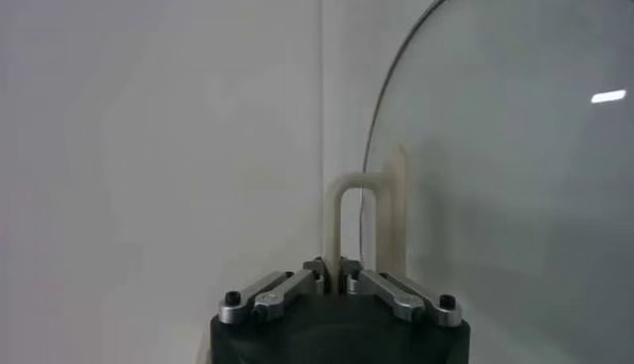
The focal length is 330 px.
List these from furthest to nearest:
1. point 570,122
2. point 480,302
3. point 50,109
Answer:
point 50,109
point 480,302
point 570,122

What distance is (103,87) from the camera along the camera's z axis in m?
0.485

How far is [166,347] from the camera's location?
521 mm

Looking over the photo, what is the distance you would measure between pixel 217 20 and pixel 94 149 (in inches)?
10.82

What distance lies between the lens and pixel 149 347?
51.5 cm

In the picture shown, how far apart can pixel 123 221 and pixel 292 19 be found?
42.1cm

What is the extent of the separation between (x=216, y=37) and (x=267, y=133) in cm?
17.1

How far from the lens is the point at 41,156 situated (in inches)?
18.51

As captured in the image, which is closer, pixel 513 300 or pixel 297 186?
pixel 513 300

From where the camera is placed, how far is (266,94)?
536 millimetres

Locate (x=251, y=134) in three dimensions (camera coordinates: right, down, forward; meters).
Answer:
(-0.108, -0.087, 0.533)

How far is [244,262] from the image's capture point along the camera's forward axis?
54.0 centimetres

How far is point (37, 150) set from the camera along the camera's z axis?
469mm

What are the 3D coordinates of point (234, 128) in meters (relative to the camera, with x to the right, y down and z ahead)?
(-0.134, -0.096, 0.527)

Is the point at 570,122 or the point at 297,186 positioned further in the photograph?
the point at 297,186

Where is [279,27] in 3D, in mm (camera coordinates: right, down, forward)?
(-62, -265, 538)

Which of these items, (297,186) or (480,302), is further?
(297,186)

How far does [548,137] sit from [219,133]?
461mm

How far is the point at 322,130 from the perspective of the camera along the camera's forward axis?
0.554 m

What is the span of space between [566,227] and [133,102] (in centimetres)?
54.5

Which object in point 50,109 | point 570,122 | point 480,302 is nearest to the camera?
point 570,122

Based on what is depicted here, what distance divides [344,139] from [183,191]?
266 mm

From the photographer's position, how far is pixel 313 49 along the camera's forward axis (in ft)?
1.796
